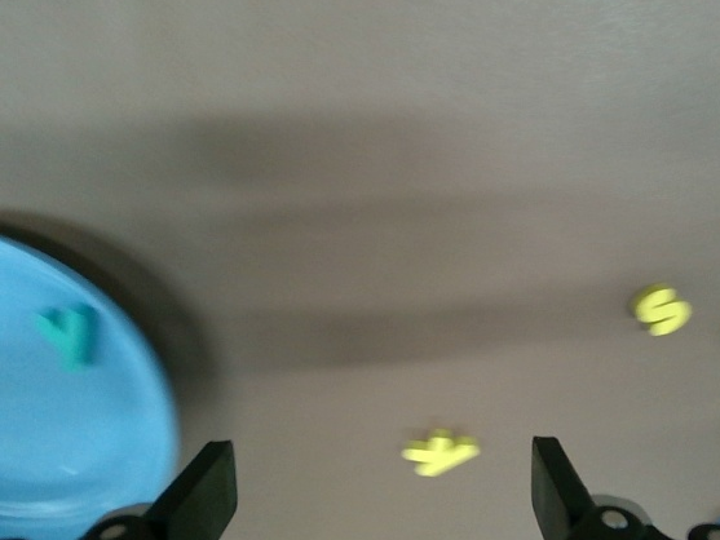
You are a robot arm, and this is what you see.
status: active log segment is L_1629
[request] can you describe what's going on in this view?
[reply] the camera is looking at a plain greyish surface with a round blue dish partly in view on the left and a teal letter-shaped piece on it. two yellow letter-shaped pieces lie out on the bare surface. the dark tips of a gripper poke in along the bottom edge.
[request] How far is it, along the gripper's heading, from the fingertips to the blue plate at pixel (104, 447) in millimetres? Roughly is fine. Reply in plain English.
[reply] About 103 mm along the axis.
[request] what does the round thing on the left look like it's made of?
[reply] probably plastic
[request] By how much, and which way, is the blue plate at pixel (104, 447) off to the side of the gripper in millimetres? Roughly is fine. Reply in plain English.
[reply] I'd say 162 mm left.
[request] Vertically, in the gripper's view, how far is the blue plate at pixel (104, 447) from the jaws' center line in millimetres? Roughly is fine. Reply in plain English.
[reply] 51 mm down in the tool frame.
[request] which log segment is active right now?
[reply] the active log segment is L_1629.
